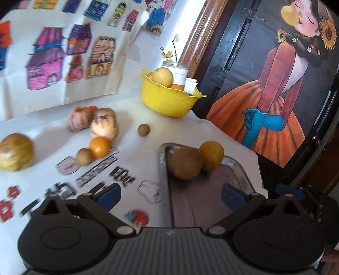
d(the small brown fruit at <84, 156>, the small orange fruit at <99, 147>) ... 0.03 m.
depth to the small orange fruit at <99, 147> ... 0.22 m.
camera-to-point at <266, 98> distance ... 0.67 m.
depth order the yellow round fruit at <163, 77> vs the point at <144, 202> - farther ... The yellow round fruit at <163, 77>.
